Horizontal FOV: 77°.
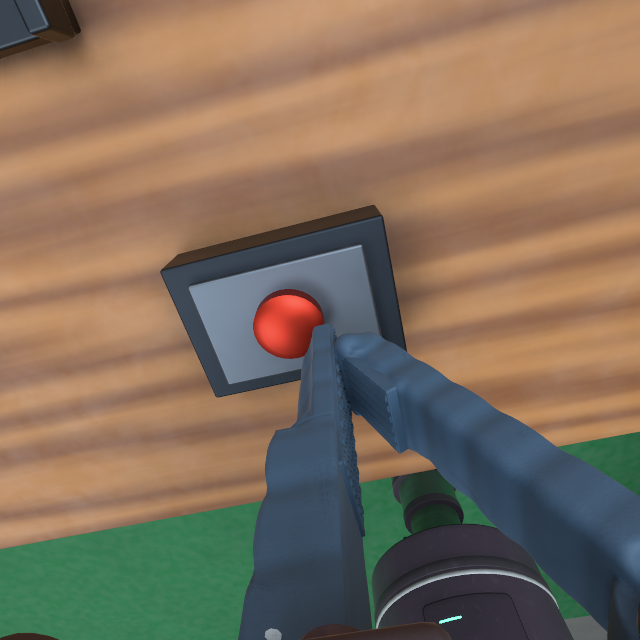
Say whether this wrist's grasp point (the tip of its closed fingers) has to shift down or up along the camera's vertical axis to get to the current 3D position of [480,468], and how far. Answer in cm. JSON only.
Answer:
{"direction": "down", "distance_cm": 2.6}

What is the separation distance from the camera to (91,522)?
0.397m

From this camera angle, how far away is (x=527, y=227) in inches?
10.69

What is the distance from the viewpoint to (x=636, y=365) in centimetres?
32.1

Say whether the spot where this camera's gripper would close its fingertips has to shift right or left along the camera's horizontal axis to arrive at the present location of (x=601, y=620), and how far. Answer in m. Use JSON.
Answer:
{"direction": "right", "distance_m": 0.053}

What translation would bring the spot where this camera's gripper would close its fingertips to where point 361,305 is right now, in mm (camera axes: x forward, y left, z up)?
(47, -15, 25)

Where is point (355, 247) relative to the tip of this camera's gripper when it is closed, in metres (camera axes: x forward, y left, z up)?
(0.031, -0.010, 0.059)

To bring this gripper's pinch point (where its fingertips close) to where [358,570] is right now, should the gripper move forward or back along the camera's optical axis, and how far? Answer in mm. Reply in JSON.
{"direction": "back", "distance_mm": 96}

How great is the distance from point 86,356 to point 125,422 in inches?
2.67

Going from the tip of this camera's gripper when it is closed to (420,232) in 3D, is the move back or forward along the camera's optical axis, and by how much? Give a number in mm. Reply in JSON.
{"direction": "forward", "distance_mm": 70}

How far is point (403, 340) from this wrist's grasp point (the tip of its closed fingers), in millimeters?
80

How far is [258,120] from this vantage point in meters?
0.242

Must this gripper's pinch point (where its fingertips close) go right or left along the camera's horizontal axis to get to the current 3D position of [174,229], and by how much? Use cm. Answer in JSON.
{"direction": "left", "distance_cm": 10.9}

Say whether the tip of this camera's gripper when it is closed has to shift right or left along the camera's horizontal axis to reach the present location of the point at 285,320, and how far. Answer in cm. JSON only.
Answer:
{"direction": "left", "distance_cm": 3.1}

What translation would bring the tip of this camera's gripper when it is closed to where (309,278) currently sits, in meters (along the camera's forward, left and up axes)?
(0.039, 0.017, 0.041)

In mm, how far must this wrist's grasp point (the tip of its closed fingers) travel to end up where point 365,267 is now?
62

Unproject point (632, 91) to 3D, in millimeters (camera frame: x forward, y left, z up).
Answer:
(237, -185, 135)

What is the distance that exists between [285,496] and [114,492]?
0.349m

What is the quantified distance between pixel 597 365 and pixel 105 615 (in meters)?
2.576

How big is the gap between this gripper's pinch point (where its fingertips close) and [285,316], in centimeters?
5.0
